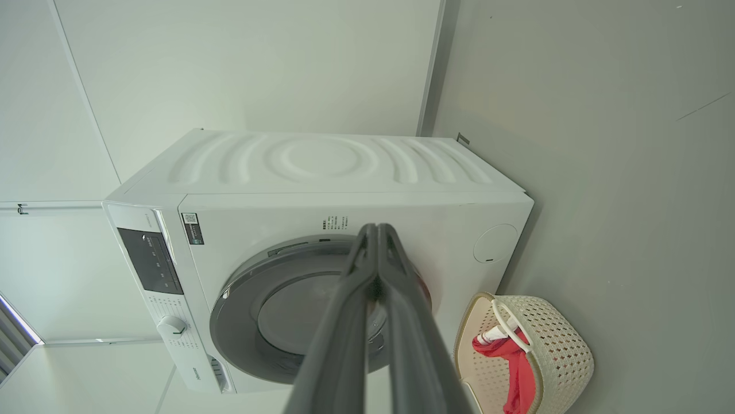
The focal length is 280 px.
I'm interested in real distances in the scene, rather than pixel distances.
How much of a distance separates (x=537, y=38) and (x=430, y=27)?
434 mm

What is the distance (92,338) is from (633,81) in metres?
2.257

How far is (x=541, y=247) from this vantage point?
0.608m

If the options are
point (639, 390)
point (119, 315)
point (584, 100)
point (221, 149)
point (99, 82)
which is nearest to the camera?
point (639, 390)

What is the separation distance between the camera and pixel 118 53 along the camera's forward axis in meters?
0.895

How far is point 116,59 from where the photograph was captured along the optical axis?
90.3 centimetres

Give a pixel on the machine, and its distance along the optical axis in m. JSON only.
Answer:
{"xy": [322, 166], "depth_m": 0.655}

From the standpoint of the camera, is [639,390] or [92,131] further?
[92,131]

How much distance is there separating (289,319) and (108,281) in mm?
1211

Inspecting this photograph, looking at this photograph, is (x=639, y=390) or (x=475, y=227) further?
(x=475, y=227)

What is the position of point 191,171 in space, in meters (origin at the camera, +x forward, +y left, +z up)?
(0.574, 0.360, 0.120)

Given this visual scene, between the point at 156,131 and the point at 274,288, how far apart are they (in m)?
0.904

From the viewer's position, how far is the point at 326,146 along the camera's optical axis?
0.773 m

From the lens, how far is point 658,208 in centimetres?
38.7

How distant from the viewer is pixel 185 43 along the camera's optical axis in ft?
2.961

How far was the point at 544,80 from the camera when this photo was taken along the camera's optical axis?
0.604 m

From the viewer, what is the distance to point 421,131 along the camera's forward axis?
113.1cm

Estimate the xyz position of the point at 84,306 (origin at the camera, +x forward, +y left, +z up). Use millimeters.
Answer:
(1337, 1398, -377)
